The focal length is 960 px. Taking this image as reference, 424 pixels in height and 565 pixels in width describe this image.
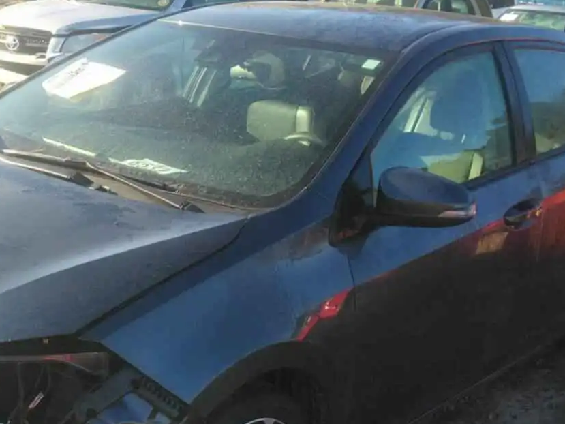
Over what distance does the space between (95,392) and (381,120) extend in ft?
4.82

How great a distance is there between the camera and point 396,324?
3330mm

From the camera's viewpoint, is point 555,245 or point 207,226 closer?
point 207,226

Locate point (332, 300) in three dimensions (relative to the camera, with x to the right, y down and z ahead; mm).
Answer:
(152, 274, 3000)

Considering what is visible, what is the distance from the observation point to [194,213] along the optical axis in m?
2.98

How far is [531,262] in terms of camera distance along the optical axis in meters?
4.13

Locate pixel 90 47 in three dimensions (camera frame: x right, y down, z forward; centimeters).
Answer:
(-87, -75, 429)

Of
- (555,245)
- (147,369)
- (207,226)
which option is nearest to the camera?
(147,369)

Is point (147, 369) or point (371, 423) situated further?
point (371, 423)

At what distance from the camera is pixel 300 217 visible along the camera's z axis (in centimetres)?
299

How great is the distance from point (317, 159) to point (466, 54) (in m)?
1.04

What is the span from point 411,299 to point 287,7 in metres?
1.57

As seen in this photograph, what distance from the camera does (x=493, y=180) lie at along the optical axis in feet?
12.7

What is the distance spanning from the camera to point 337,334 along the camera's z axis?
303cm

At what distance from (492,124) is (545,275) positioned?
0.74 m

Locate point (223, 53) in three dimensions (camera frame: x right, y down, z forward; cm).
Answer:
(-24, -63, 384)

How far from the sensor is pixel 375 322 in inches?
127

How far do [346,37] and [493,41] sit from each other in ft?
2.28

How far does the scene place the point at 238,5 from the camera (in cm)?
443

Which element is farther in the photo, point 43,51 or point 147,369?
point 43,51

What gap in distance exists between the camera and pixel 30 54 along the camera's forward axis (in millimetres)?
10698

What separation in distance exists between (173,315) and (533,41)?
2589 millimetres

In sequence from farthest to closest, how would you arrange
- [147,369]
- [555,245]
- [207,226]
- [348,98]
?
[555,245] → [348,98] → [207,226] → [147,369]
